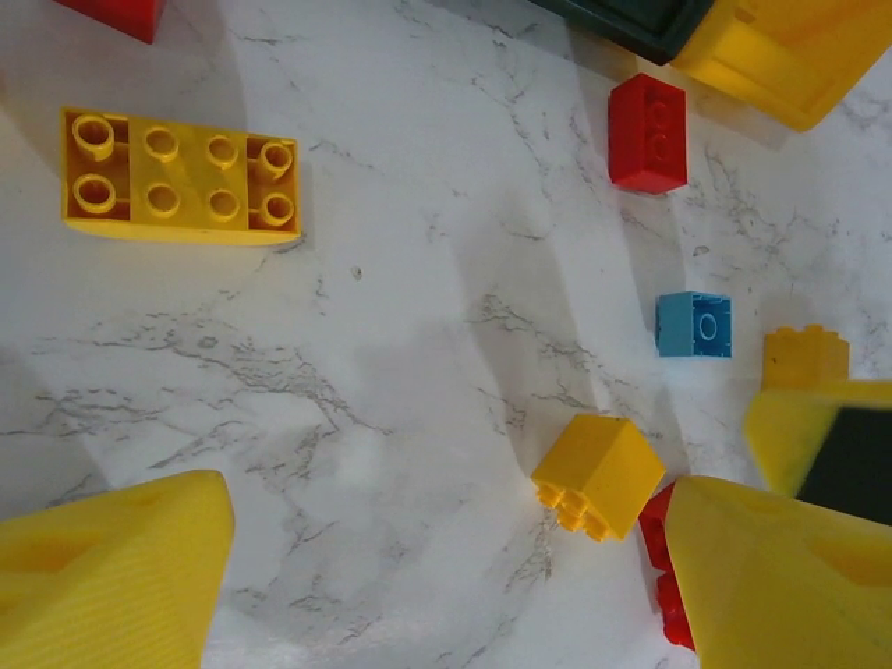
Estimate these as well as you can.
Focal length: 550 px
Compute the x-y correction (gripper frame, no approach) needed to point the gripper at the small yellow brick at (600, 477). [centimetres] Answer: Right: 5.8 centimetres, then down: 8.1 centimetres
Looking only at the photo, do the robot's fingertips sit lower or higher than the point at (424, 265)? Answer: Lower
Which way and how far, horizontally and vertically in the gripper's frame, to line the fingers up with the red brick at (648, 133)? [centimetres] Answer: Right: 9.2 centimetres, then up: 2.8 centimetres
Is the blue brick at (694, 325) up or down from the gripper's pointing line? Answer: Down
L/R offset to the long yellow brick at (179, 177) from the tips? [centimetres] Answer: Left: 7.9 centimetres
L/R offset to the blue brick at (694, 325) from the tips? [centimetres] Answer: Right: 11.8 centimetres
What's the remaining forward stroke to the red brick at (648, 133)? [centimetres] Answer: 20.3 centimetres
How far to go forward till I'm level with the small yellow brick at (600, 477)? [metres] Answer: 0.090 metres
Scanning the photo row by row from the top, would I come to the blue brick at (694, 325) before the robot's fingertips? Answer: Yes
